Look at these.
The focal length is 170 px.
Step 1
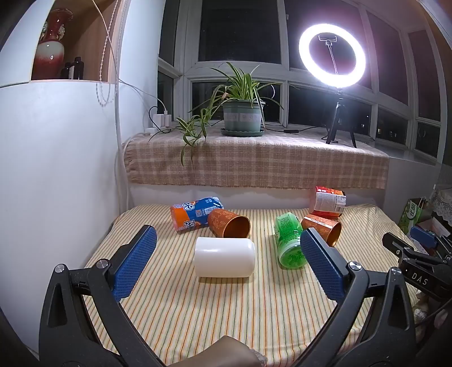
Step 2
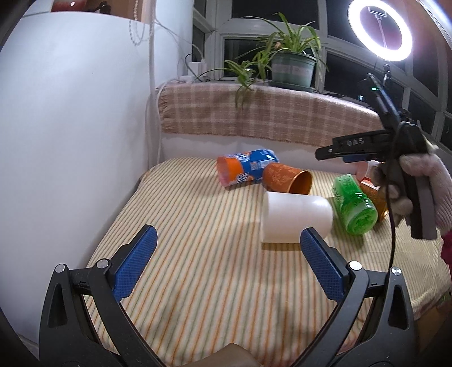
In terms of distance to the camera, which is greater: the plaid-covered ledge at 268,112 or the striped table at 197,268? The plaid-covered ledge.
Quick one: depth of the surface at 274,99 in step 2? Roughly 14.4 inches.
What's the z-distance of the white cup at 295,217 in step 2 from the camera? Roughly 7.9 inches.
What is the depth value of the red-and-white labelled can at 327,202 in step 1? Roughly 16.0 inches.
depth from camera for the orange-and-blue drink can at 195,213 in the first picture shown Roughly 15.2 inches.
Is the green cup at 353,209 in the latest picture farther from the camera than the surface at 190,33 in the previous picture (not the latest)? No.
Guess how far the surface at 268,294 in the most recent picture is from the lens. Roughly 6.7 inches.
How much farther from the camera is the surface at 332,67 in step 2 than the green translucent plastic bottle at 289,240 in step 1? 21.0 inches.
